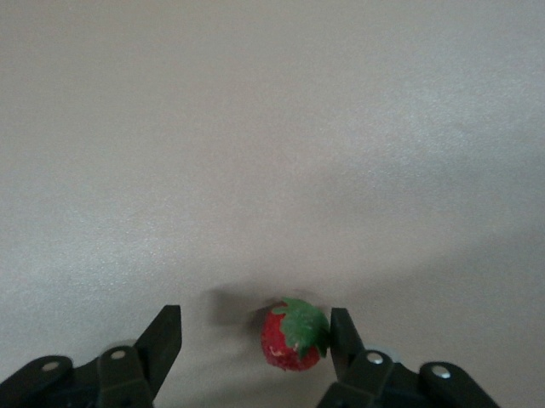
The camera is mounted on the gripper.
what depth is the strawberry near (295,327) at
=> About 14.2 cm
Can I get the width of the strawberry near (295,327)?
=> About 3.0 cm
